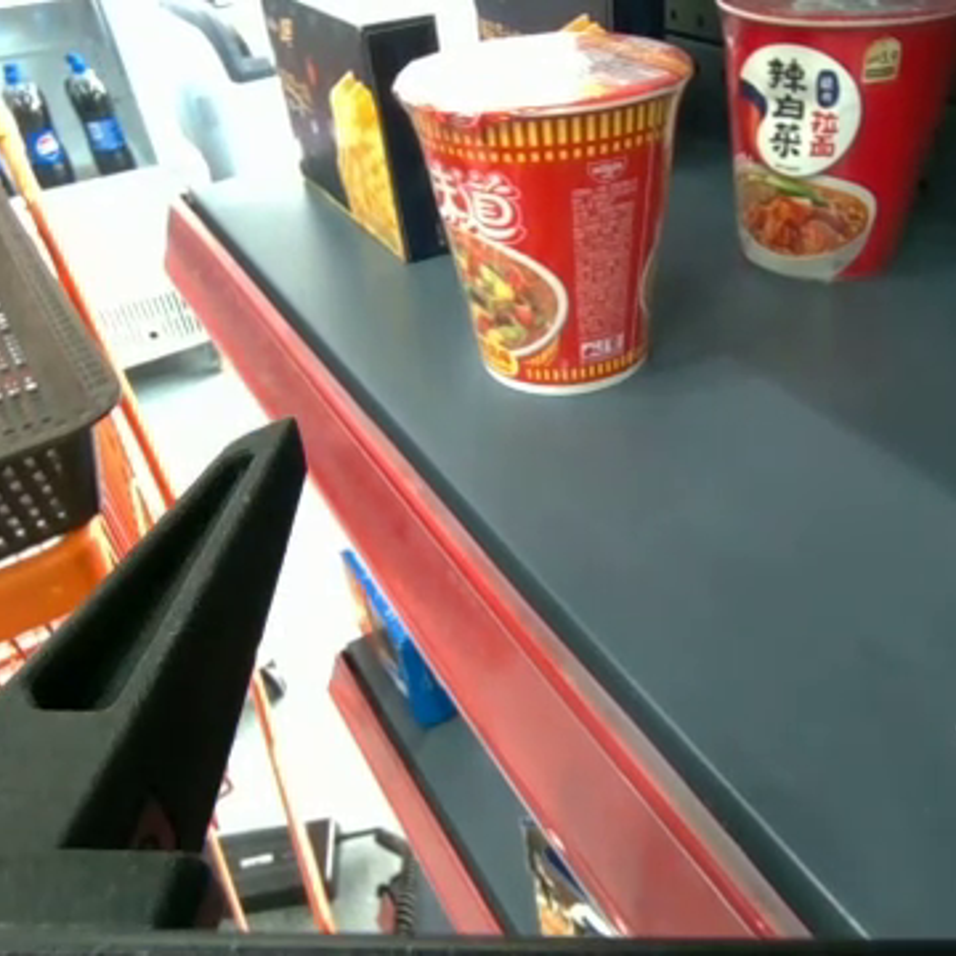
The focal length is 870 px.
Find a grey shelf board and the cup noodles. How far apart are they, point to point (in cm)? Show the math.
Grey shelf board: at (851, 585), depth ~ 22.8 cm
Cup noodles: at (543, 216), depth ~ 25.0 cm
Gap across the image ~ 13.2 cm
Depth gap = 25.0 - 22.8 = 2.2 cm
Straight-line distance = sqrt(gap across the image**2 + depth gap**2) = sqrt(13.2**2 + 2.2**2) = 13.4 cm
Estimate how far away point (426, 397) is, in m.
0.305
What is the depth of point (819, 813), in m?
0.179
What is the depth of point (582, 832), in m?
0.213
